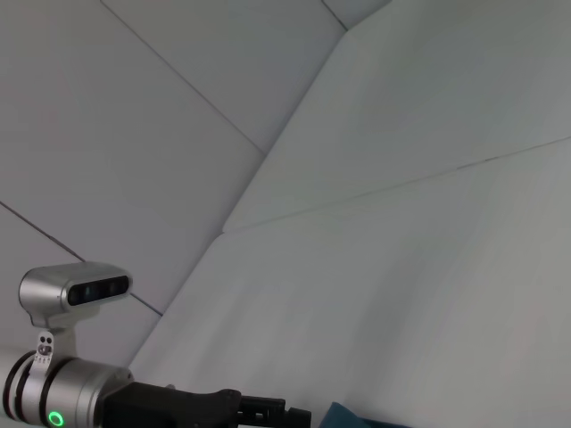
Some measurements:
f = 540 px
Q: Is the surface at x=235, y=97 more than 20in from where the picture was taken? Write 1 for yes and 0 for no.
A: 1
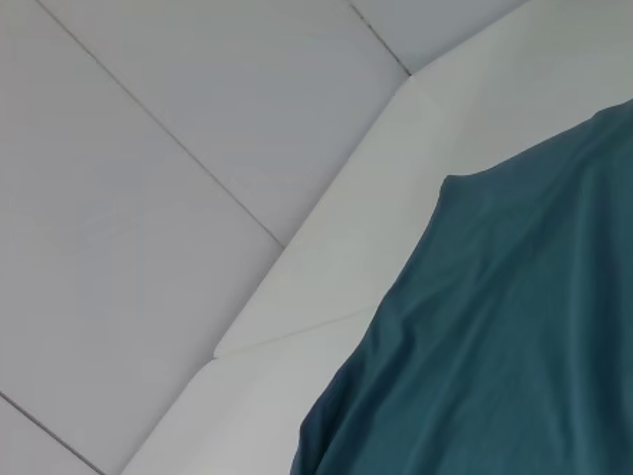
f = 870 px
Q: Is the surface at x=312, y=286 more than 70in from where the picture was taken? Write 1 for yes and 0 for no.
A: 0
